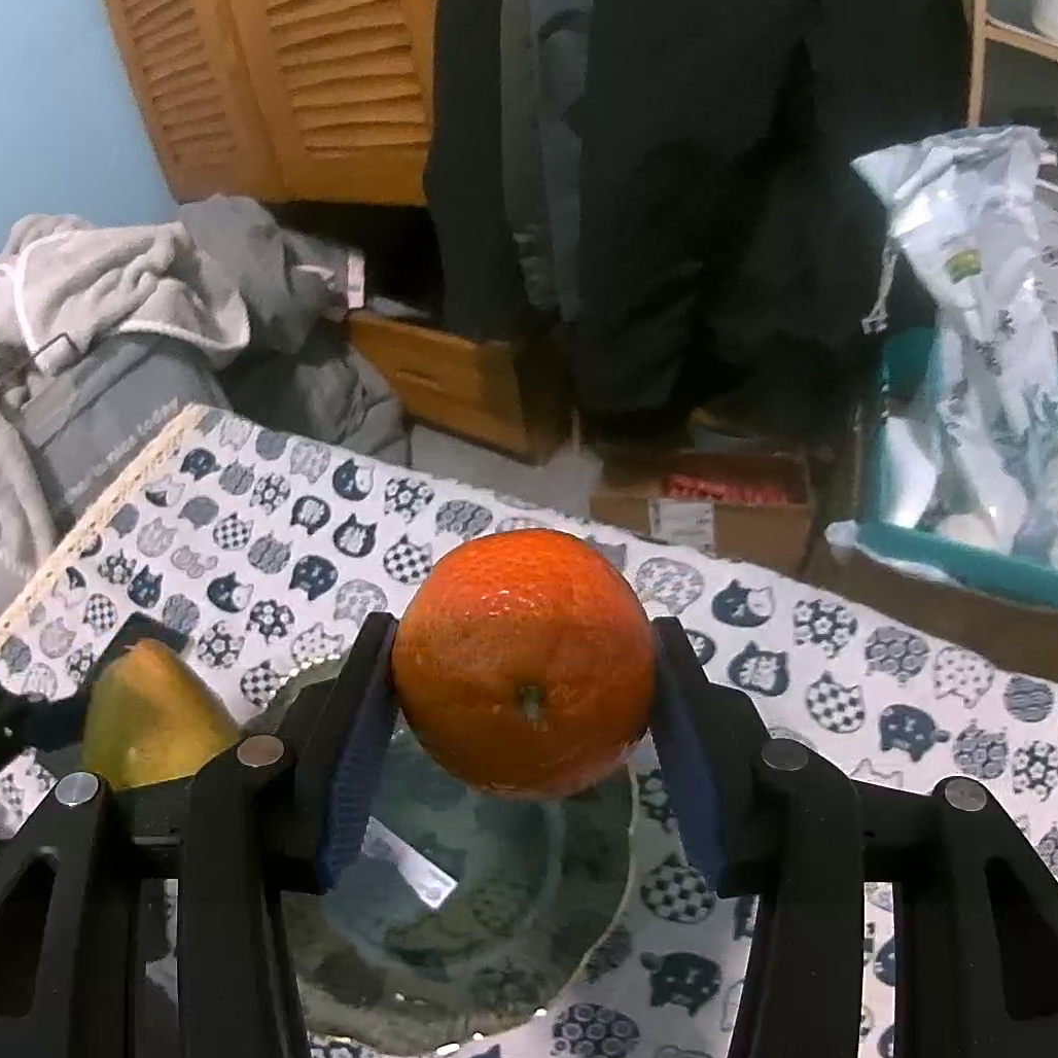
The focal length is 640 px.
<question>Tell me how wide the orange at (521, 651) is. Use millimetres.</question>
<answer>44 mm</answer>
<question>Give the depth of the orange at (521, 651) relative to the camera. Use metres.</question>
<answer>0.091 m</answer>
